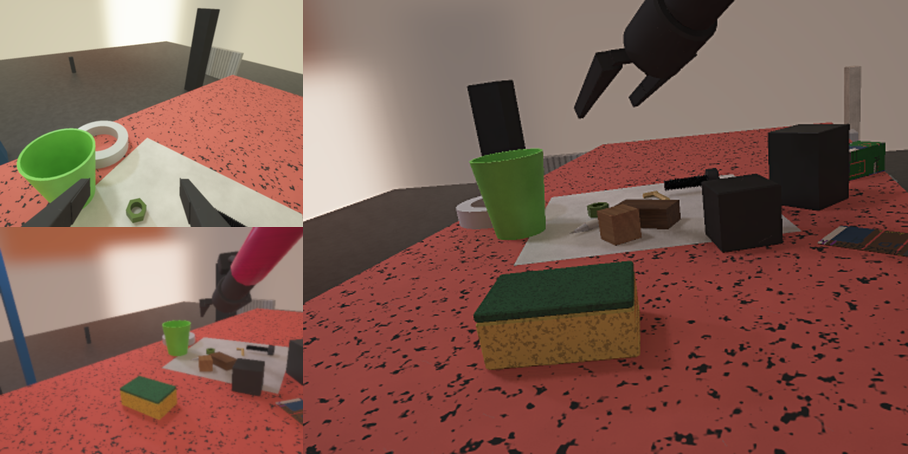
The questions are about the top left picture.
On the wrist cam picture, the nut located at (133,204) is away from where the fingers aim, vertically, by 87 millimetres down.
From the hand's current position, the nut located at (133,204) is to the left.
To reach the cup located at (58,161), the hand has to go left.
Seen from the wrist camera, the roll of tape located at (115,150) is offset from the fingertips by 51 millimetres to the left.
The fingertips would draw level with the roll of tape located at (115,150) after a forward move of 178 millimetres.
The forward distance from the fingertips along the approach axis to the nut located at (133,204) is 107 millimetres.
